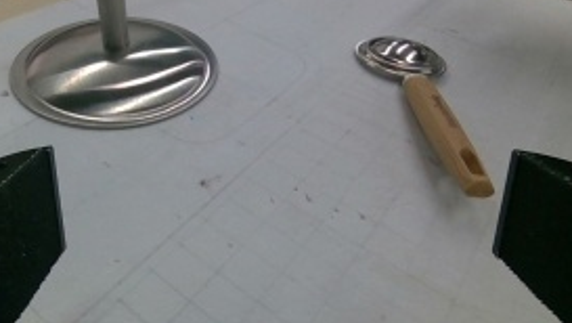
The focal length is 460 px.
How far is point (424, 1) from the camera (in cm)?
47.7
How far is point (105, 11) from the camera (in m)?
0.304
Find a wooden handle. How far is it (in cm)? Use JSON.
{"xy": [436, 120], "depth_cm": 28.5}
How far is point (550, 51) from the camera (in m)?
0.417
